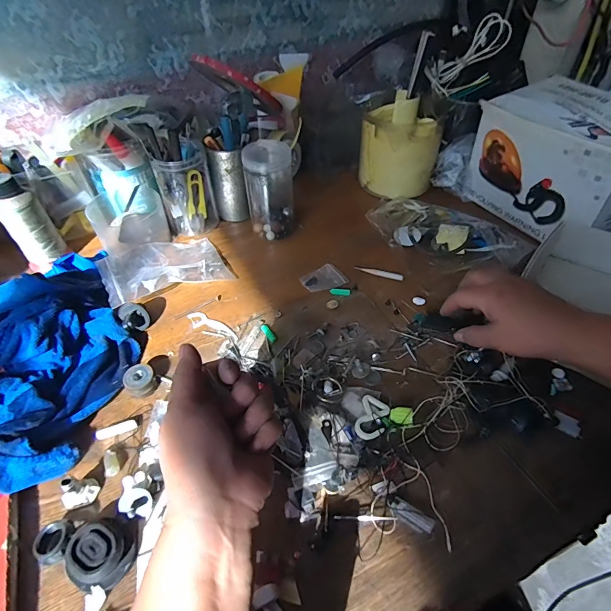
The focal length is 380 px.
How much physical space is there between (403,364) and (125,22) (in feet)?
1.913

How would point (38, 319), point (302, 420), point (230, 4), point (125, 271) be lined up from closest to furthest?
point (302, 420), point (38, 319), point (125, 271), point (230, 4)

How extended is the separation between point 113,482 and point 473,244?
1.641ft

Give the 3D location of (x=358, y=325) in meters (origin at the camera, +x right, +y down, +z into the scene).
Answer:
(0.061, 0.024, 0.443)

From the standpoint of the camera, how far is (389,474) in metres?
0.323

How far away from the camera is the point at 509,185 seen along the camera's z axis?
1.756ft

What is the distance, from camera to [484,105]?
51.9 cm

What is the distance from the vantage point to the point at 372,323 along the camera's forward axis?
0.446 meters

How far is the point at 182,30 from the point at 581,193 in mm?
583

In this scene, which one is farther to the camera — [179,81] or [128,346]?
[179,81]

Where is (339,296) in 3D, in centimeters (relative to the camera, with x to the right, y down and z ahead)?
(4.2, -1.1, 47.6)

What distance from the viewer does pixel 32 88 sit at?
1.708 feet

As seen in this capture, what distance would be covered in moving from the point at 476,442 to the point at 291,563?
18.5 centimetres

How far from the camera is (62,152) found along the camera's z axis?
18.70 inches

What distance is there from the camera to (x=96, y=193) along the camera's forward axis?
0.556m

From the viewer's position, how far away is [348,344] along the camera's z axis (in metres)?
0.427

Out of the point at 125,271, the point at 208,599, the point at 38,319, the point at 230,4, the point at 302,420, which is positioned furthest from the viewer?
the point at 230,4

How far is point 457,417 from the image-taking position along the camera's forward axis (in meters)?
0.356

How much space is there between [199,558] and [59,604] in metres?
0.172

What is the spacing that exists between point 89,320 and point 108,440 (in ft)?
0.469

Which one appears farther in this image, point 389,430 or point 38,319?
point 38,319

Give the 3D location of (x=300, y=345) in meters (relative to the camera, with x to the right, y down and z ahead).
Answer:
(-0.006, 0.045, 0.425)

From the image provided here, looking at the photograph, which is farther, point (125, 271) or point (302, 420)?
point (125, 271)
